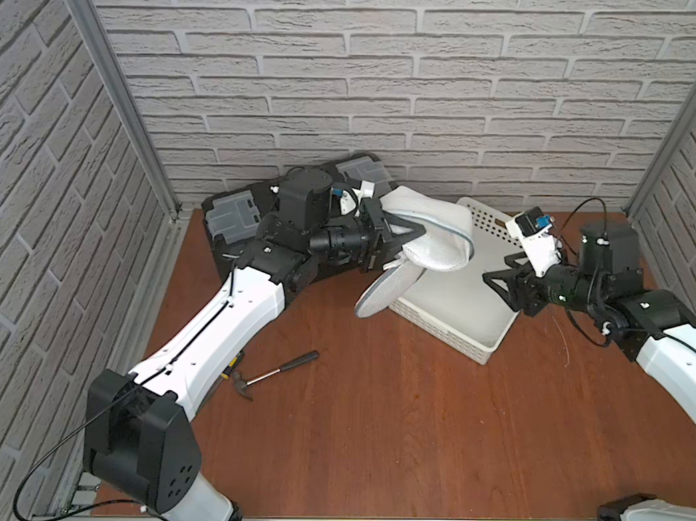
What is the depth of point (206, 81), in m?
1.001
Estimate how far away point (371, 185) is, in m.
0.756
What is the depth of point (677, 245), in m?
1.096
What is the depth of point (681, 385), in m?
0.502
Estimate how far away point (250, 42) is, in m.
0.938
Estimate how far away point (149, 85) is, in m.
1.006
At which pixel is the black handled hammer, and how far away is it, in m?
(240, 380), 0.927 m
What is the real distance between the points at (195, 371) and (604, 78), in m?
0.950
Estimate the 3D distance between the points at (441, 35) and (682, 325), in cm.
67.0
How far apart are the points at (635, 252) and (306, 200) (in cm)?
40.1
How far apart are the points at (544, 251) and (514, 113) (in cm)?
49.8
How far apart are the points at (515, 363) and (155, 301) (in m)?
0.786
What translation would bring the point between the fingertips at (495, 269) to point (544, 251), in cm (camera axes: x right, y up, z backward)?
4.2, 2.8, 10.7
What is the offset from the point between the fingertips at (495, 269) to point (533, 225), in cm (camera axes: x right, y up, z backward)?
2.3, 6.3, 12.2
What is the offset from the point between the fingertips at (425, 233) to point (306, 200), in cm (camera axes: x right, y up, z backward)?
-15.6, 3.3, 14.7
